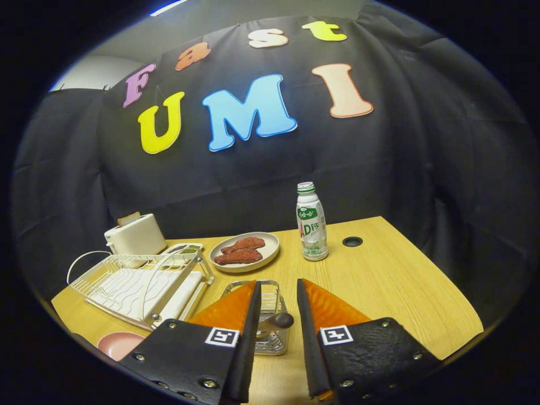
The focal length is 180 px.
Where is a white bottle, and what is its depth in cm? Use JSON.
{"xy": [311, 221], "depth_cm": 38.1}
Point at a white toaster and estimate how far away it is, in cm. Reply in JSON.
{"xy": [135, 235], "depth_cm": 48.4}
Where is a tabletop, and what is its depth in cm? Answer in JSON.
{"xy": [394, 281], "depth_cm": 26.5}
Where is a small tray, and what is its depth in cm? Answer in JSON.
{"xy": [183, 246], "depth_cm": 60.9}
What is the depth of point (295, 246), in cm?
52.0
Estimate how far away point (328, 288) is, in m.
0.300
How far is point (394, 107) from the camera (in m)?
0.480
